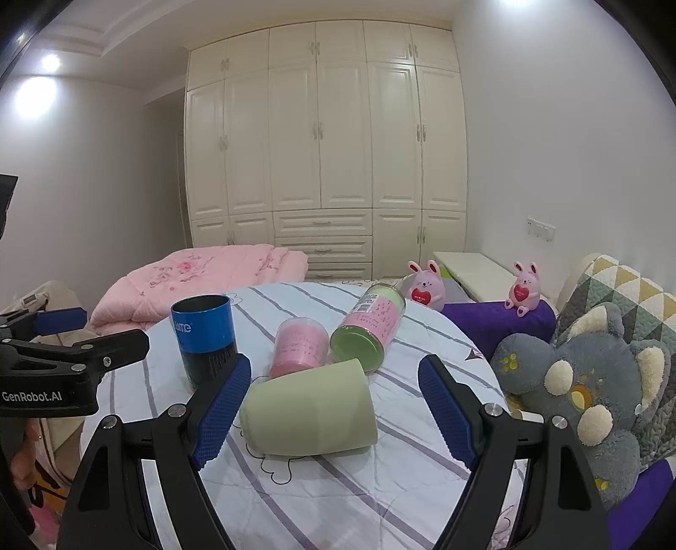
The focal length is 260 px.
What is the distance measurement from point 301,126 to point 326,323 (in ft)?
6.063

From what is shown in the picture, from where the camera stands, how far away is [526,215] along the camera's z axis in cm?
107.6

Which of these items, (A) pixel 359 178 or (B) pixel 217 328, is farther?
(A) pixel 359 178

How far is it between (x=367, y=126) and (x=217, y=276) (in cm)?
152.6

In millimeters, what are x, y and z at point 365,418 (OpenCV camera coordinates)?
(22, 91, 169)

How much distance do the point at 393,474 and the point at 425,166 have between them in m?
2.061

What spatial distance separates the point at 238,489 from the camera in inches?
6.06

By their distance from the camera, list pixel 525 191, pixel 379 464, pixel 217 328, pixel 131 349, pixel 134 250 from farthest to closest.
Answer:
1. pixel 134 250
2. pixel 525 191
3. pixel 217 328
4. pixel 379 464
5. pixel 131 349

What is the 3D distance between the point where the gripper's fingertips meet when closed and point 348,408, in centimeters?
6.4

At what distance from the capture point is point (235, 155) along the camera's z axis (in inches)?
70.73

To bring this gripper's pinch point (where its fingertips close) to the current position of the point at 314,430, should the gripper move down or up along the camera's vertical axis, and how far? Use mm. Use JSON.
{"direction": "down", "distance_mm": 64}

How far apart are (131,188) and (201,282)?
84.31 inches

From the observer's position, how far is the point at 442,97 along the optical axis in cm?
151.6

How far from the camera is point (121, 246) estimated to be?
1.959 metres

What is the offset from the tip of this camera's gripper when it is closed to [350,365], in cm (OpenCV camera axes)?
(1.2, 2.3, 7.0)

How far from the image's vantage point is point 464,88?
4.669ft

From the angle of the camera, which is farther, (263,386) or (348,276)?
(348,276)

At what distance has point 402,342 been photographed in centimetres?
34.6

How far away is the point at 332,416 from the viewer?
0.170m

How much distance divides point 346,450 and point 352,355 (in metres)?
0.115

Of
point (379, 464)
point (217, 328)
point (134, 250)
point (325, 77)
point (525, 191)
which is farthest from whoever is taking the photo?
point (134, 250)

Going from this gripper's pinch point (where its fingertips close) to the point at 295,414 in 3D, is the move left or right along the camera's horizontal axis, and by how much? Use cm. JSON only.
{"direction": "left", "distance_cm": 2.9}

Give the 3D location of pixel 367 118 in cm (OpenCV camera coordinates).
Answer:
(25.4, -129.6, 165.0)

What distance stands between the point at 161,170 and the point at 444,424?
141.44 inches

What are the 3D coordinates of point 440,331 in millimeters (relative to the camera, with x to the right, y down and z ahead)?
(161, 61, 365)

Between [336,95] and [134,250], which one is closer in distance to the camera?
[336,95]

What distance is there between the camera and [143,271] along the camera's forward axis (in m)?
1.044
